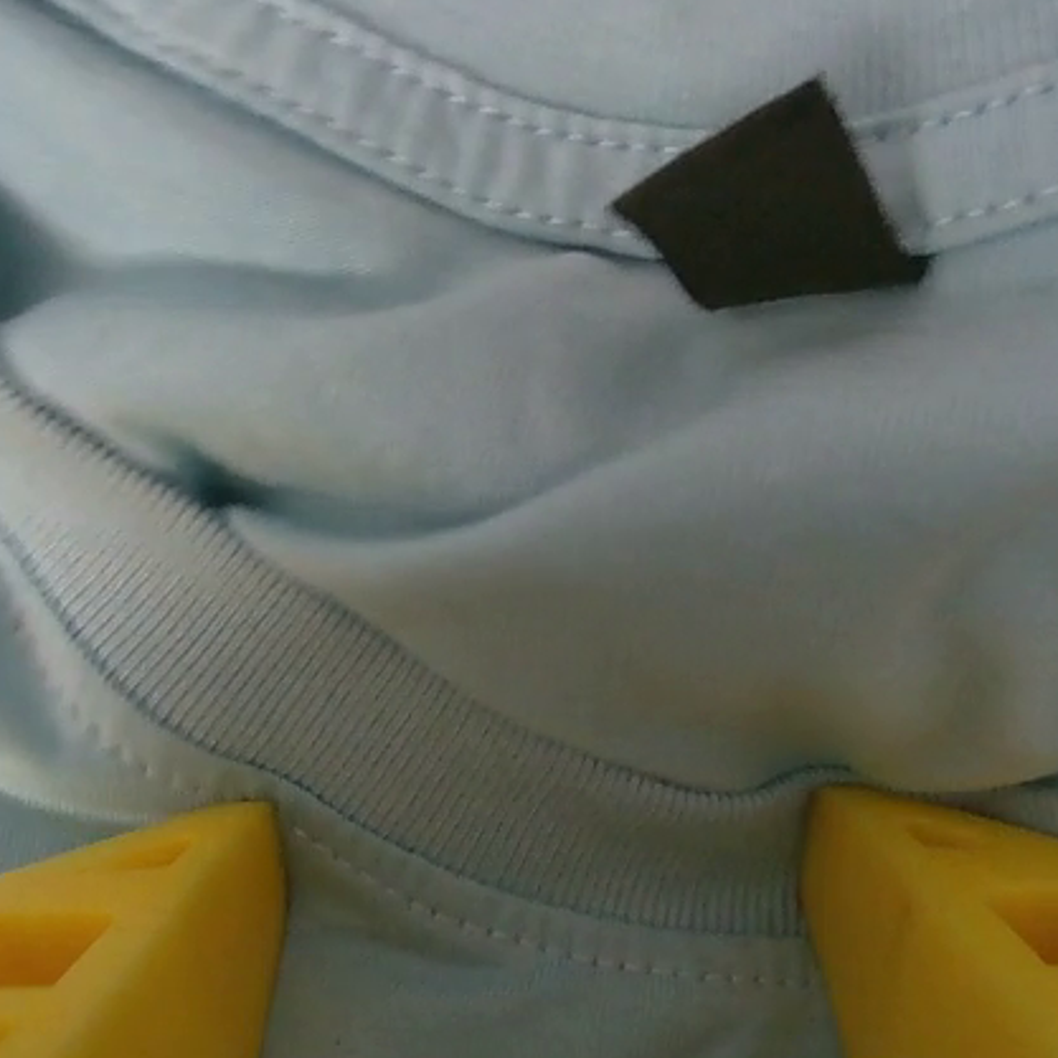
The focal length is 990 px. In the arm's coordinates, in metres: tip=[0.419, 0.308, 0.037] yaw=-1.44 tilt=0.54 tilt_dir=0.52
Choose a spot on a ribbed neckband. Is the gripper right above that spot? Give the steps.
Ribbed neckband: at (483, 747)
Where the gripper would land: (547, 843)
Offset right in the image ≈ -0.006 m
Offset up in the image ≈ 0.009 m
Image right, in the arm's axes = (cos(yaw), sin(yaw)) = (cos(-1.44), sin(-1.44)) = (0.130, -0.991)
Image up, in the arm's axes = (-sin(yaw), cos(yaw)) = (0.991, 0.130)
Move = offset right × image right + offset up × image up = -0.006 × (0.130, -0.991) + 0.009 × (0.991, 0.130) = (0.008, 0.007) m
New position = tip + move = (0.419, 0.308) + (0.008, 0.007) = (0.427, 0.315) m
Distance to move = √(0.008² + 0.007²) = 0.011 m
Lined up (within 0.02 m)? 0.011 < 0.02, so yes
